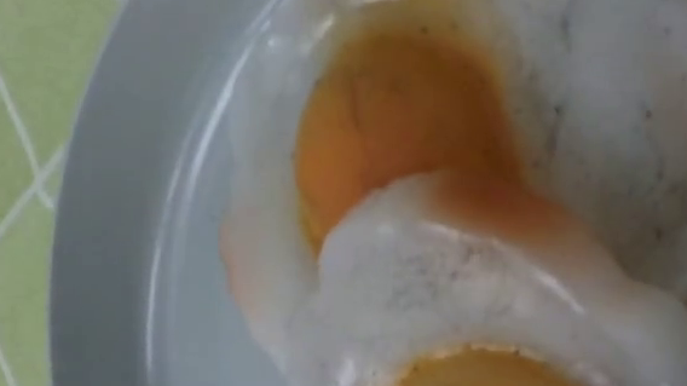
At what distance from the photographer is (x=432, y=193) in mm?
132

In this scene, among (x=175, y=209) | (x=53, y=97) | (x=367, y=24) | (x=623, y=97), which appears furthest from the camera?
(x=53, y=97)

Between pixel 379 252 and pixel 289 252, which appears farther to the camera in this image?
pixel 289 252

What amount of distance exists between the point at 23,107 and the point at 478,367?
0.142 metres

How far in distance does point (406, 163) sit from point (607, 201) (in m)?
0.026

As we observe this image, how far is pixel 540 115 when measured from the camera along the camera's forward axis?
0.133 meters

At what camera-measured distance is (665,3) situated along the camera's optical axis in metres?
0.123

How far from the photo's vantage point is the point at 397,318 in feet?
0.450

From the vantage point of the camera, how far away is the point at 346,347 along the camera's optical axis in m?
0.144

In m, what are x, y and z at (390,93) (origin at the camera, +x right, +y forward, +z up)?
(0.006, 0.144, 0.013)

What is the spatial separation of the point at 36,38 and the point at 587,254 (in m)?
0.145

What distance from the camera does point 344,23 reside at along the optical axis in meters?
0.153

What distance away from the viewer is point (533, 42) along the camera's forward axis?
13.3 cm

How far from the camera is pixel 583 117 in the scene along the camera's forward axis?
129 millimetres

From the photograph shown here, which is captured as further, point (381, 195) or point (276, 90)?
point (276, 90)

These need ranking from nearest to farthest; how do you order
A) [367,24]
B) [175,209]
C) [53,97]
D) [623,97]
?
1. [623,97]
2. [367,24]
3. [175,209]
4. [53,97]

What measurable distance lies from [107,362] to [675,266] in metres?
0.118

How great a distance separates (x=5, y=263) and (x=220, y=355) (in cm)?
8.3

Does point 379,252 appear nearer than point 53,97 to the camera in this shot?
Yes

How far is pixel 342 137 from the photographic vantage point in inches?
5.89

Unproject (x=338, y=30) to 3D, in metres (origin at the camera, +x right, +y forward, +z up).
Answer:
(-0.001, 0.153, 0.022)

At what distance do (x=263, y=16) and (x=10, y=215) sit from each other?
108 millimetres

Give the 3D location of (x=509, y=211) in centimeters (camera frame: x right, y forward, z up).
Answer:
(1.9, 12.6, -0.2)
